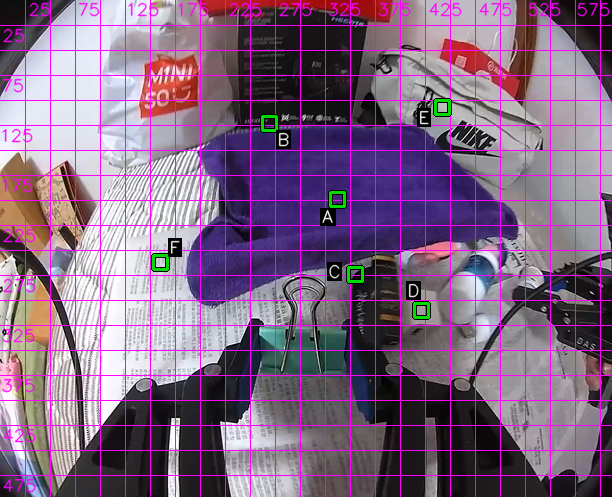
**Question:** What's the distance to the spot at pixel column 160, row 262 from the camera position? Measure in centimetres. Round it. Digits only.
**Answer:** 18

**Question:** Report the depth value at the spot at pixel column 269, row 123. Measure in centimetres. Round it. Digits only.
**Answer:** 37

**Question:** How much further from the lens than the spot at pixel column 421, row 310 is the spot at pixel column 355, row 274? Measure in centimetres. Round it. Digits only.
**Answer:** 4

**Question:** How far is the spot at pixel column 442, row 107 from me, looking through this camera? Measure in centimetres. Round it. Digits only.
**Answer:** 28

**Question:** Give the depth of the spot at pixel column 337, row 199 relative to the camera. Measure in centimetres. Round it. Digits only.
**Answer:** 24

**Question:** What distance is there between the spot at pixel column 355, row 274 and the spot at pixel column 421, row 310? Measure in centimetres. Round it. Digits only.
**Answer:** 6

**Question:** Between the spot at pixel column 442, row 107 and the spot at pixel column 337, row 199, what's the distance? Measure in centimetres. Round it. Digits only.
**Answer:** 29

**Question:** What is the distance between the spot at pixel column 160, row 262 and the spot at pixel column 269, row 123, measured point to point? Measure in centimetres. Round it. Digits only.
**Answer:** 32

